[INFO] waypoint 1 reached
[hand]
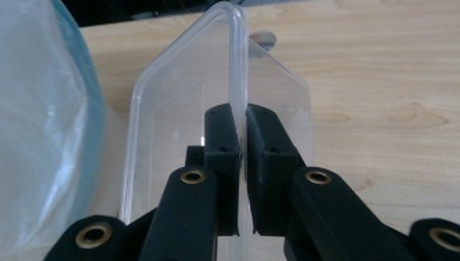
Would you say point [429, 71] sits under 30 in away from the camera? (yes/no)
yes
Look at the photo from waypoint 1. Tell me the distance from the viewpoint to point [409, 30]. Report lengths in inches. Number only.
12.0
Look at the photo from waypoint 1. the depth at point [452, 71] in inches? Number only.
10.4
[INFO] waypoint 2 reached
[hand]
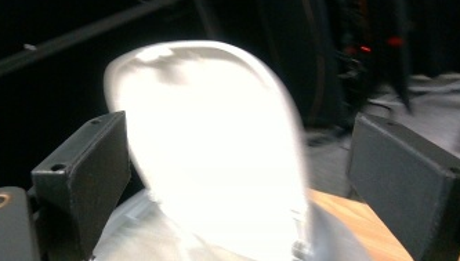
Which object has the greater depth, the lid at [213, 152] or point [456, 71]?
point [456, 71]
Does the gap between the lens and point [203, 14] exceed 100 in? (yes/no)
no
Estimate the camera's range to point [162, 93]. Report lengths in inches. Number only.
7.9
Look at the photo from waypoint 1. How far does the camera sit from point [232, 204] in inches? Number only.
3.3
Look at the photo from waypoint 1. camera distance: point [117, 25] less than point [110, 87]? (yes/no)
no
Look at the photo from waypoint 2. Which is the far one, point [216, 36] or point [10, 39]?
point [216, 36]
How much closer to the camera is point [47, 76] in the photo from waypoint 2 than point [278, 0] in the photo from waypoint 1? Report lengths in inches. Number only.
21.7
